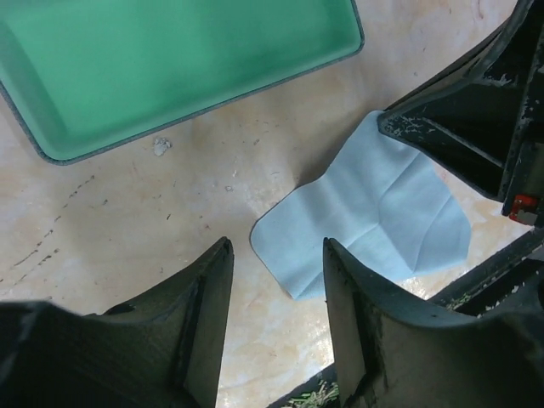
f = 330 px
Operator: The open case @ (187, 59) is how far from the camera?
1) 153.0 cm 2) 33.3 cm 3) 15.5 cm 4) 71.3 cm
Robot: 3
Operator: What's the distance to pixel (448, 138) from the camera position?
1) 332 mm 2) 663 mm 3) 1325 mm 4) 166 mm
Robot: 4
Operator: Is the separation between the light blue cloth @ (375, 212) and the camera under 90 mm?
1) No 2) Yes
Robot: 1
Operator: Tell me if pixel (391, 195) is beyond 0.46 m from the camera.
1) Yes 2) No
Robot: 2
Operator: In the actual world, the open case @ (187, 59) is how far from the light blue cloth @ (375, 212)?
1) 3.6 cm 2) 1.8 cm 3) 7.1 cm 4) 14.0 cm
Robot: 4
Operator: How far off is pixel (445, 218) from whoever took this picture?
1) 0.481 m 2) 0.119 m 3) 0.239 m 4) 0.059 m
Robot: 3
